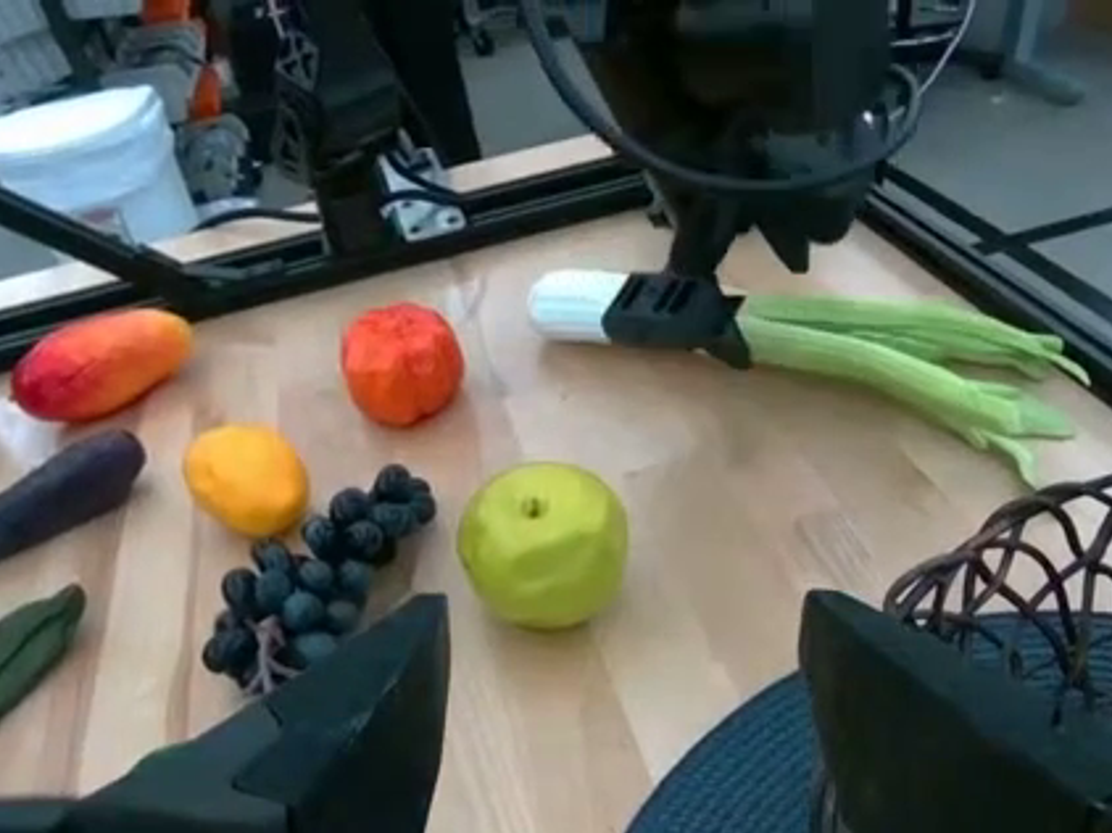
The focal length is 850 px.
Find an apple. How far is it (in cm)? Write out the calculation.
Location: (541, 536)
Opposite edges: (457, 545), (628, 545)
Apparent size = 628 - 457 = 171 px
Real size ≈ 7.4 cm
Depth = focal length × real size / apparent size = 850 × 7.4 / 171 = 36.8 cm
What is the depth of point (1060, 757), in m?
0.063
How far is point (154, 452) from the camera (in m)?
0.538
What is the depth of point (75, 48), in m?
2.198
